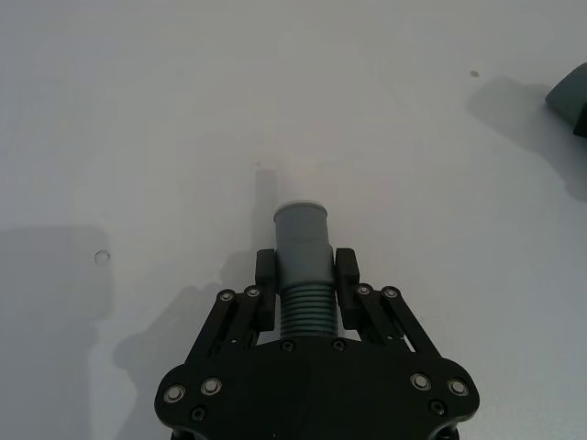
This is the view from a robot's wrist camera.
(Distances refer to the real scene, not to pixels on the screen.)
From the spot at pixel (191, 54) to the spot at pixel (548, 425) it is 25.7 centimetres.
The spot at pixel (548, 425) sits 15.4 centimetres from the camera.
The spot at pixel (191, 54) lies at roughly 20.9 centimetres from the camera.
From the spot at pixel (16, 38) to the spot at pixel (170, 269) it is 16.4 centimetres.
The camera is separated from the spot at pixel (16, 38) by 20.1 centimetres.
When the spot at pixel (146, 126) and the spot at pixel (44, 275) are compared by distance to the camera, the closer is the spot at pixel (44, 275).
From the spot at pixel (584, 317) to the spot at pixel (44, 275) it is 25.5 centimetres.
